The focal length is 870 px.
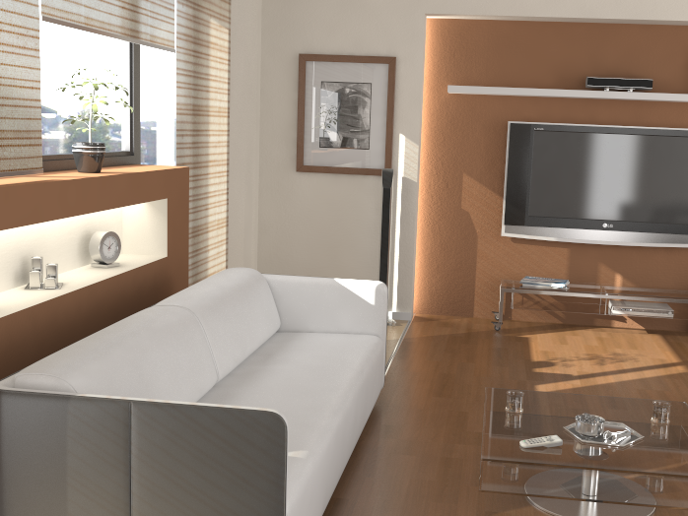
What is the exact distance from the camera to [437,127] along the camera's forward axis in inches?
266

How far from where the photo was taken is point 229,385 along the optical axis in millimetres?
3704

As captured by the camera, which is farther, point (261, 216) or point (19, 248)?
point (261, 216)

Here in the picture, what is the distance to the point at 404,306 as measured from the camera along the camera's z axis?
6754 millimetres

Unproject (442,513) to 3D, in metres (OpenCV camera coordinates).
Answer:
(0.38, 0.99, 3.35)

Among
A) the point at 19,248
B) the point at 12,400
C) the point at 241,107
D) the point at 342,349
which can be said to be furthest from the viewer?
the point at 241,107

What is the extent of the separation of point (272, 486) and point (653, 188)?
4825mm

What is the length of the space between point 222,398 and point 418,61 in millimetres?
3723

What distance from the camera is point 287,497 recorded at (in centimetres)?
262

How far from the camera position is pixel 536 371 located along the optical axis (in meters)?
5.39

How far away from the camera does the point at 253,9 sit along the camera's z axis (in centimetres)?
643

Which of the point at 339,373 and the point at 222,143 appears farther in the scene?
the point at 222,143

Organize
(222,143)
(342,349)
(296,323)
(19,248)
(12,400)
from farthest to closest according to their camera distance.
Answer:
1. (222,143)
2. (296,323)
3. (342,349)
4. (19,248)
5. (12,400)

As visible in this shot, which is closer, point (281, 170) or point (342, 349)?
point (342, 349)

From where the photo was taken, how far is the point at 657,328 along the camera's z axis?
6.67 m

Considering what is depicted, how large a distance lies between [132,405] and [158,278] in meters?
2.17

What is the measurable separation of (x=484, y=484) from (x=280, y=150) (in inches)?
160

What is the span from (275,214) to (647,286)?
2.94 metres

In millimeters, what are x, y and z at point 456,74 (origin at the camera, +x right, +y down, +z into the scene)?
(867, -1411, 6681)

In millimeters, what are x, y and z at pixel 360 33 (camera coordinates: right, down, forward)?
(123, -1668, 6523)

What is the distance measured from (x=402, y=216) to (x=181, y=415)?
4300 mm

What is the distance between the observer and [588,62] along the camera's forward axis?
21.3 ft

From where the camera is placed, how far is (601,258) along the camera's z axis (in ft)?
21.9
